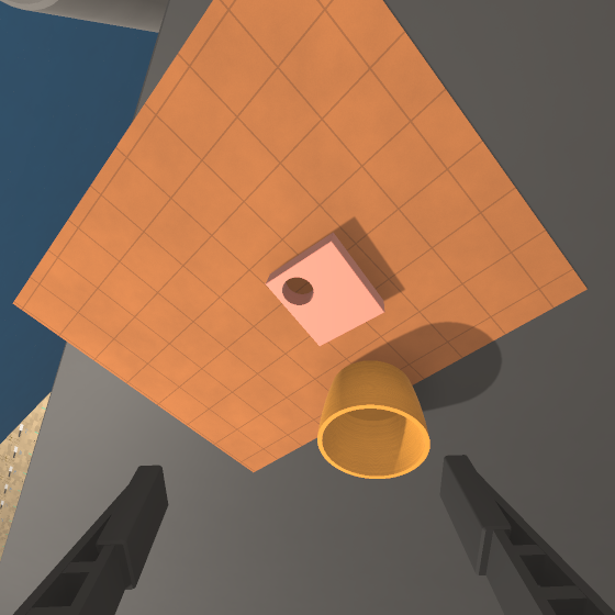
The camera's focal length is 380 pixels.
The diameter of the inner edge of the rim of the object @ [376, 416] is 10 centimetres.
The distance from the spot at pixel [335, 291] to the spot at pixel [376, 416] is 18 centimetres.
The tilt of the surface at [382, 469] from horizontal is 88 degrees.
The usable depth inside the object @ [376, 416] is 7 centimetres.
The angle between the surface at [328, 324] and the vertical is 90 degrees.
